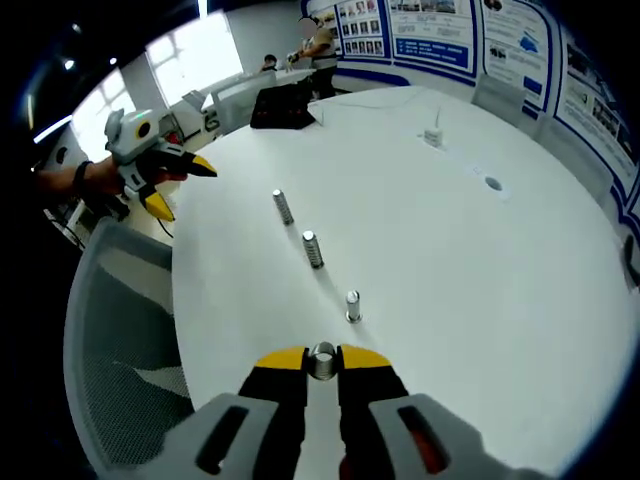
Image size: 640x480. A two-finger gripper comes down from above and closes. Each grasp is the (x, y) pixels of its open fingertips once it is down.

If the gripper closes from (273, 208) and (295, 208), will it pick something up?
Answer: Yes

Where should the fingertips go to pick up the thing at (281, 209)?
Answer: [[268, 222], [298, 197]]

